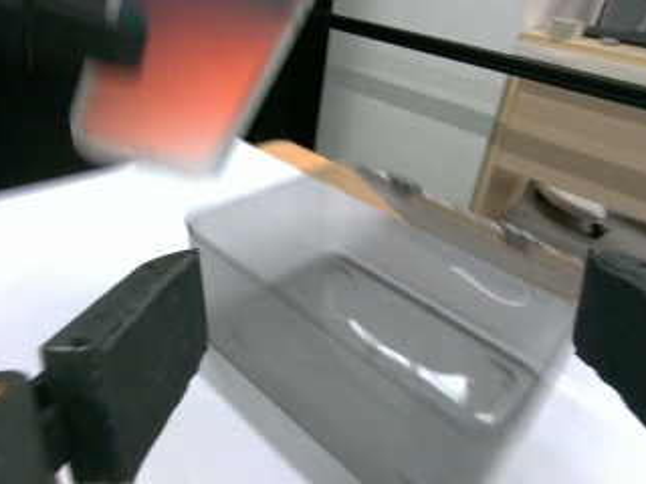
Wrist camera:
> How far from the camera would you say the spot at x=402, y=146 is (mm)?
About 1641 millimeters.
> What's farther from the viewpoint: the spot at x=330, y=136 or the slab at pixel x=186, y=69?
The spot at x=330, y=136.
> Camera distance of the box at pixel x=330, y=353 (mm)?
About 221 millimeters.
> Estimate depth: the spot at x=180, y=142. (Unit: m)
About 0.221 meters.
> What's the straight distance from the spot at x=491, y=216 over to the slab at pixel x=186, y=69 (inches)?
About 65.9 inches.
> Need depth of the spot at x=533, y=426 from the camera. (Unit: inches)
About 11.4 inches.
